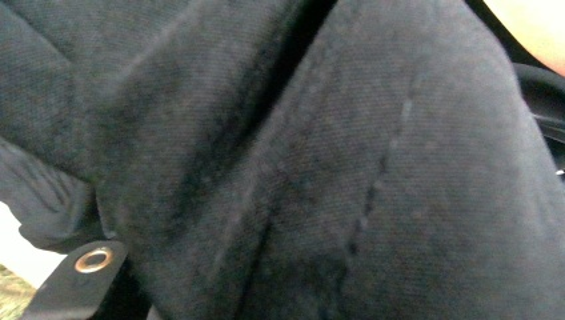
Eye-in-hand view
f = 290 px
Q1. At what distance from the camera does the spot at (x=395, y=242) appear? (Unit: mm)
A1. about 56 mm

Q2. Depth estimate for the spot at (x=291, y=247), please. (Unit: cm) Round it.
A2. about 6 cm

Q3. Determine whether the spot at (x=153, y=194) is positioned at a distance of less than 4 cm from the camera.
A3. nope

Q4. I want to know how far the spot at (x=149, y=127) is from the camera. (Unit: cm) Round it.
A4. about 6 cm

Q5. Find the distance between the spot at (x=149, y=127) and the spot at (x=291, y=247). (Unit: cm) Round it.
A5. about 4 cm

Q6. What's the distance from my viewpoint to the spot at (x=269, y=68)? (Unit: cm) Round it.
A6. about 6 cm

